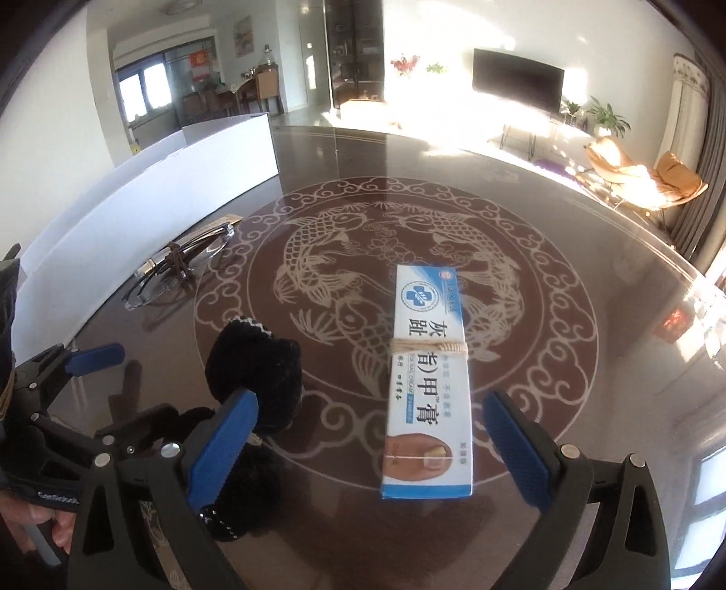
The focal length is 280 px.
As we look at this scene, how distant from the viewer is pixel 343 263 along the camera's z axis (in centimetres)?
22.6

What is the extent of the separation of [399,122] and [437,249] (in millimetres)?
2840

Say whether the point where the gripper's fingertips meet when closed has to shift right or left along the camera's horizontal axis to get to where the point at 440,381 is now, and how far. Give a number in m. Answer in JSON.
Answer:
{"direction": "right", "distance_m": 0.034}

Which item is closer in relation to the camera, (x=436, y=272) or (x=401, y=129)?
(x=436, y=272)

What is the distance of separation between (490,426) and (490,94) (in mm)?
2850

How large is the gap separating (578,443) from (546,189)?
36.5 centimetres

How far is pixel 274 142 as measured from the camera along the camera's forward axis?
510mm

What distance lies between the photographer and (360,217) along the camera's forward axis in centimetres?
27.1

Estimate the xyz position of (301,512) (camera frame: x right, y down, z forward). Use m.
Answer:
(-0.033, 0.102, 0.112)

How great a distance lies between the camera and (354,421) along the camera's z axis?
0.474ft

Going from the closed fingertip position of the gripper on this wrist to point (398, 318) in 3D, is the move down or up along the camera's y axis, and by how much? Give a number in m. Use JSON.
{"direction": "up", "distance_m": 0.033}

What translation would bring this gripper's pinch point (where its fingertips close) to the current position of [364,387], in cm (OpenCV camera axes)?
(-0.3, 0.7, 2.8)

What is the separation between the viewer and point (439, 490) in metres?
0.097

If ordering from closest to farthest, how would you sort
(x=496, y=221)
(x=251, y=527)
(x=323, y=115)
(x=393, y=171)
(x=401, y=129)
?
(x=251, y=527) < (x=496, y=221) < (x=393, y=171) < (x=401, y=129) < (x=323, y=115)

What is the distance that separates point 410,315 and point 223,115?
15.928 feet

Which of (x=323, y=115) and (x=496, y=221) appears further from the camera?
(x=323, y=115)

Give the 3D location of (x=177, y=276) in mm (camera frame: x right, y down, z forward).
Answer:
(-179, -34, 218)

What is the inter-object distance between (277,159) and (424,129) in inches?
96.45

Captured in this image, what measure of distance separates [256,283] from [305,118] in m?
3.707

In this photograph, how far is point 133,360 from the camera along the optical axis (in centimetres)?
17.1

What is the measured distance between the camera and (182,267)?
0.719ft

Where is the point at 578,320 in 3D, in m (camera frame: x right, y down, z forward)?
(0.170, 0.007, 0.178)

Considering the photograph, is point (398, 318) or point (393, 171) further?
point (393, 171)

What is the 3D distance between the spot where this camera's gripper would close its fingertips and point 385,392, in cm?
2.9

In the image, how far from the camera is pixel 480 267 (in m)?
0.217

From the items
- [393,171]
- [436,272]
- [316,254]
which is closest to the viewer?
[436,272]

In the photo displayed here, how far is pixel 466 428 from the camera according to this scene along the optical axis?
11.3cm
